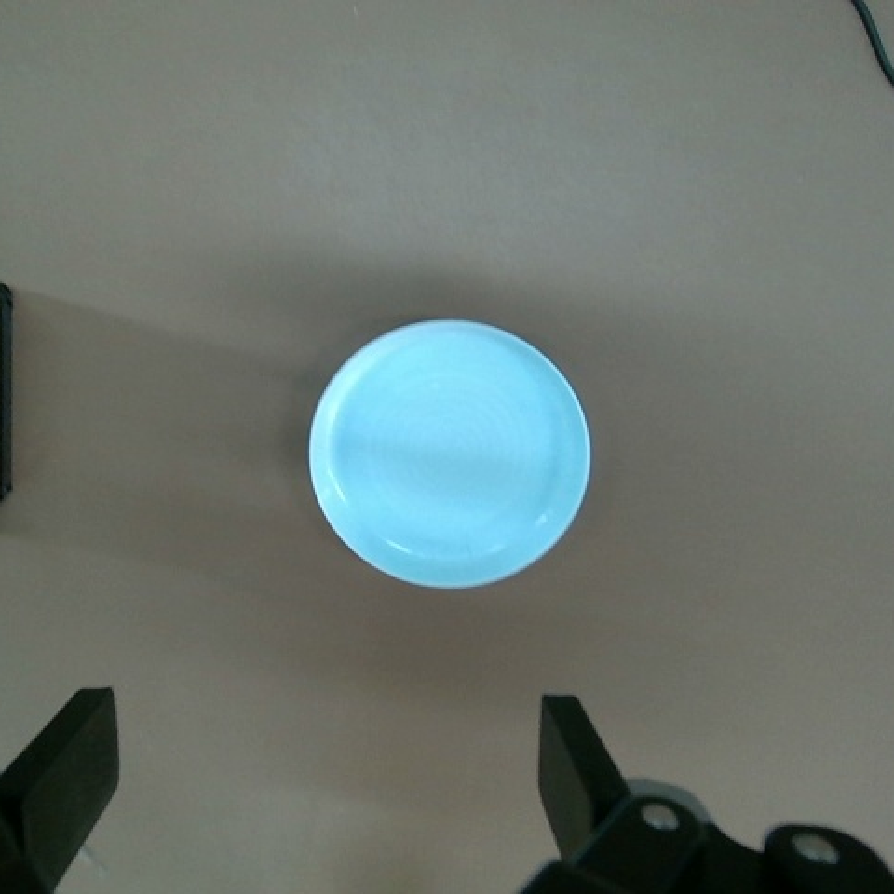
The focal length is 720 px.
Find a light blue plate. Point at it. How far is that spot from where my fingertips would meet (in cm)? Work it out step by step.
Where the fingertips would meet: at (335, 712), depth ≈ 16.4 cm
Light blue plate: at (449, 436), depth ≈ 48.8 cm
Ahead = object depth - fingertip depth = 48.8 - 16.4 = 32.4 cm
Right of the fingertips ≈ 5.6 cm
Down from the fingertips ≈ -6.9 cm
Distance = sqrt(ahead^2 + right^2 + down^2) = sqrt(32.4^2 + 5.6^2 + (-6.9)^2) = 33.6 cm
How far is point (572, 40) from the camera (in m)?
0.414
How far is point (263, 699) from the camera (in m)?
0.569
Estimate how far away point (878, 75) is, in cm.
40.6
